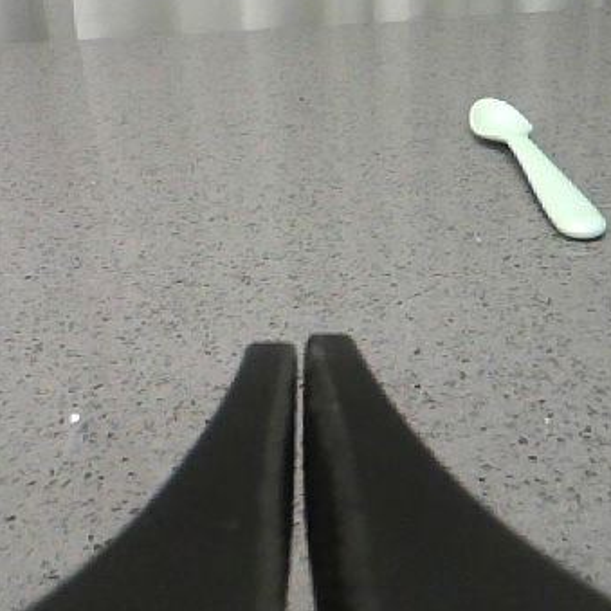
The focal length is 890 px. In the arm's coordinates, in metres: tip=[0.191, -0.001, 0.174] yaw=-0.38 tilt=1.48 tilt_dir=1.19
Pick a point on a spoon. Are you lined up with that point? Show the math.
Spoon: at (539, 166)
Going straight down, the gripper lands: below the picture
Offset right in the picture ≈ 0.126 m
Offset up in the picture ≈ 0.308 m
Picture right, in the arm's axes = (cos(yaw), sin(yaw)) = (cos(-0.38), sin(-0.38)) = (0.929, -0.371)
Picture up, in the arm's axes = (-sin(yaw), cos(yaw)) = (0.371, 0.929)
Move = offset right * picture right + offset up * picture up = 0.126 * (0.929, -0.371) + 0.308 * (0.371, 0.929) = (0.231, 0.239) m
Goal = tip + move = (0.191, -0.001) + (0.231, 0.239) = (0.422, 0.238) m
Distance to move = sqrt(0.231^2 + 0.239^2) = 0.332 m
Lined up (within 0.02 m)? 0.332 >= 0.02, so no
